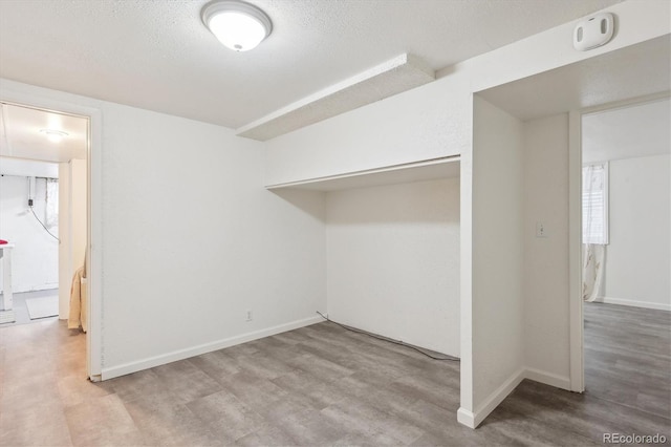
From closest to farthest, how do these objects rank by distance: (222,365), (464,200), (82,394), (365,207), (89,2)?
(89,2) < (464,200) < (82,394) < (222,365) < (365,207)

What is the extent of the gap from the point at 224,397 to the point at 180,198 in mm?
1932

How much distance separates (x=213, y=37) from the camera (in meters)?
2.01

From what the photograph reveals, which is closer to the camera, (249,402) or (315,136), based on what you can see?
(249,402)

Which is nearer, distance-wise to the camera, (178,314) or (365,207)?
(178,314)

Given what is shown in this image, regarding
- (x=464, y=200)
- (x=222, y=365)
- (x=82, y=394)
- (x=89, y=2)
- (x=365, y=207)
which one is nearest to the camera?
(x=89, y=2)

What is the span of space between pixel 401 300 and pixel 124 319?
2784mm

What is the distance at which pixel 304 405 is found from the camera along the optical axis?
2.49 m

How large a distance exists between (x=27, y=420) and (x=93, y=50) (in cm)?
252

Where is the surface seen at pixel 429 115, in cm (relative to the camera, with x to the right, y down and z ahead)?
(69, -79, 247)

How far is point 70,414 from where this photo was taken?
7.79 ft

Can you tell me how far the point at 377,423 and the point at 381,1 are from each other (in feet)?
8.27

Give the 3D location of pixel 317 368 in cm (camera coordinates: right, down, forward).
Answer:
(-17, 135, 313)

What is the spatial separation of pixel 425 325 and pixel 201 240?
254 centimetres

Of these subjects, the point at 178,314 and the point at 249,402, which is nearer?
the point at 249,402

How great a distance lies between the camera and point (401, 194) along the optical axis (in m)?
3.87

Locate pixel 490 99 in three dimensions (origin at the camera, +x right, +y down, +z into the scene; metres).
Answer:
(1.08, -0.87, 2.36)

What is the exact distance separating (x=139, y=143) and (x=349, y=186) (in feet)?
7.25

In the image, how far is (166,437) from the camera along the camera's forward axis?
212cm

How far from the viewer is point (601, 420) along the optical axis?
2.24m

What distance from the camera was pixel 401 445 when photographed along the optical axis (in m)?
2.02

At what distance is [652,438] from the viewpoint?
2064 millimetres

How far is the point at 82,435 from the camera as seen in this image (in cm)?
213
